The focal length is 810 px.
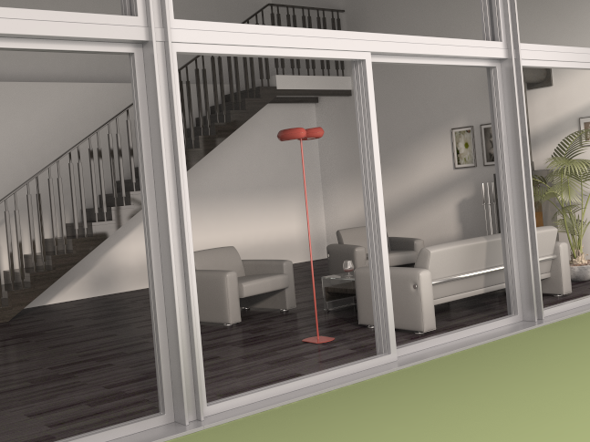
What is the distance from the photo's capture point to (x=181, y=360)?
15.4 ft

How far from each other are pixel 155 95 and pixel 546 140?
686 centimetres

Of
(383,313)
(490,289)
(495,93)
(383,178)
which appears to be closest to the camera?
(383,313)

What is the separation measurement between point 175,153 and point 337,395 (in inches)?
70.6

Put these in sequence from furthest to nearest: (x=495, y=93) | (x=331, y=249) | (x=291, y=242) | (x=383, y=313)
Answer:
(x=291, y=242) → (x=331, y=249) → (x=495, y=93) → (x=383, y=313)

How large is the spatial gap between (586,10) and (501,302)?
403 centimetres

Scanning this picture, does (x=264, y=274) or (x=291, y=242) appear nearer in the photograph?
(x=264, y=274)

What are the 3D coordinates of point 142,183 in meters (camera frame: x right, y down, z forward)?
(-0.88, -0.22, 4.73)

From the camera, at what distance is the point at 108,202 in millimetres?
11337

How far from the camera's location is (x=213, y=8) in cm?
1390

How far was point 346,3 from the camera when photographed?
12980 millimetres

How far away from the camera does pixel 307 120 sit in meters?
13.8

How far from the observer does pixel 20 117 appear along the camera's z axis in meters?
11.0

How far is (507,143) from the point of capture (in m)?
6.67

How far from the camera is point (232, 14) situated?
556 inches

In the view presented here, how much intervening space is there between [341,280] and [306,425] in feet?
13.2

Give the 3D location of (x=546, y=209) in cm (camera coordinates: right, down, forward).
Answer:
(303, -14, 957)

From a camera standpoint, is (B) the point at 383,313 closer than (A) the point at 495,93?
Yes

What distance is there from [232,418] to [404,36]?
2.96 meters

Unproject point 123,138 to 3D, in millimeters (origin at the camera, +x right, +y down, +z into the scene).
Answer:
(-2471, -1192, 11819)

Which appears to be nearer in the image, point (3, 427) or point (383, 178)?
point (3, 427)

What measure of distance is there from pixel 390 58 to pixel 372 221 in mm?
1220

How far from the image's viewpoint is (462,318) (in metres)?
7.21
